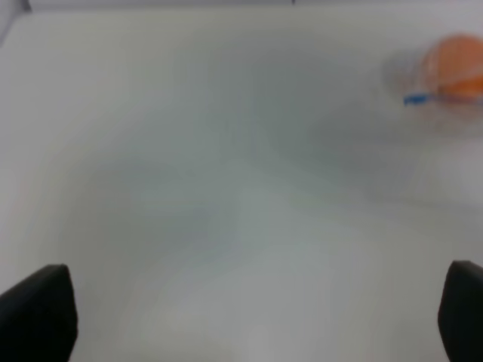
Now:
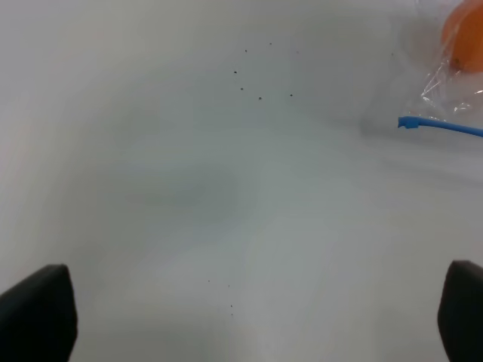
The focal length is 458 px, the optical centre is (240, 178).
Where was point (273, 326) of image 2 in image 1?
out of view
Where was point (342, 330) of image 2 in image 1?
out of view
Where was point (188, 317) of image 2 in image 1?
out of view
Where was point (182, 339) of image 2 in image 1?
out of view
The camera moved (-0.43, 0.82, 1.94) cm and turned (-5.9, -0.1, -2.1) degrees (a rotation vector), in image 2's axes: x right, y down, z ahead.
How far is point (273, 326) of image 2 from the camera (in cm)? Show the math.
Same point in image 1: out of view, so can't triangulate
Depth ≈ 36.6 cm
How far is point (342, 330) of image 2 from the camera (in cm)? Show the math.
Same point in image 1: out of view, so can't triangulate
Depth ≈ 36.4 cm
